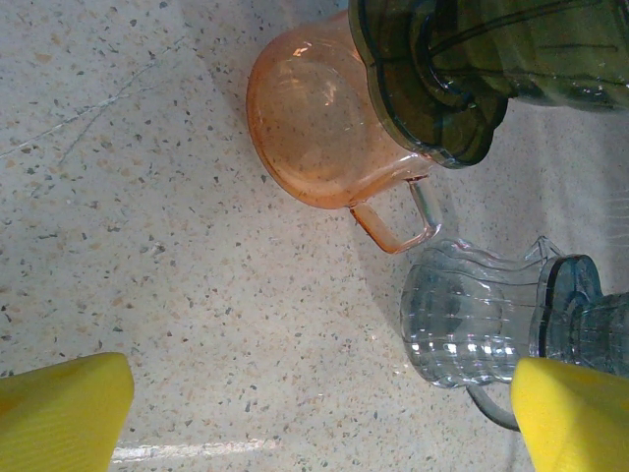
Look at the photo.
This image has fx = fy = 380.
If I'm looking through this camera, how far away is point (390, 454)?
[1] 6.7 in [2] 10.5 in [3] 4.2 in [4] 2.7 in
[2] 10.5 in

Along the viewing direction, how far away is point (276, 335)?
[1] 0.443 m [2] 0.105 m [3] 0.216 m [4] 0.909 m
[3] 0.216 m

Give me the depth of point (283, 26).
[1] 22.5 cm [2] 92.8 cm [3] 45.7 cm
[1] 22.5 cm

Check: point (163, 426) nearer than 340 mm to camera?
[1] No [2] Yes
[2] Yes

